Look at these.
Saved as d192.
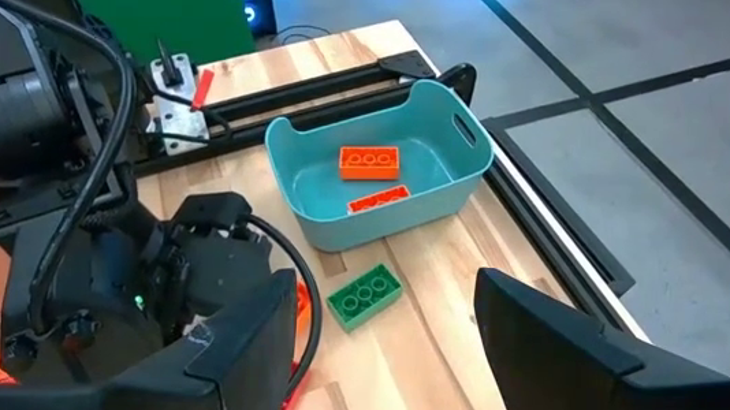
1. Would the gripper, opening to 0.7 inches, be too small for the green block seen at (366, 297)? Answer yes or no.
yes
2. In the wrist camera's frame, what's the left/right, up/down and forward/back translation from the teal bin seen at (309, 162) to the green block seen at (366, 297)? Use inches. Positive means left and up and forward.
[-2.5, -5.4, -3.8]
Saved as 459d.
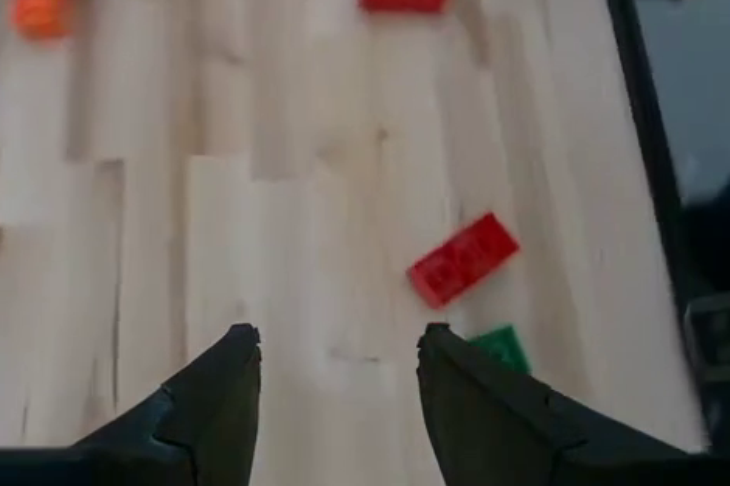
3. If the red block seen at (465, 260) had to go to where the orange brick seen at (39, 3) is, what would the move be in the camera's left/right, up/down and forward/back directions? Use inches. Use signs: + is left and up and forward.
[11.2, 7.1, 1.6]
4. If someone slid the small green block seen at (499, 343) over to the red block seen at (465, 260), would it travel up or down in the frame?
up
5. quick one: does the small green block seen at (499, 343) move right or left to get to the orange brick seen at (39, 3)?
left
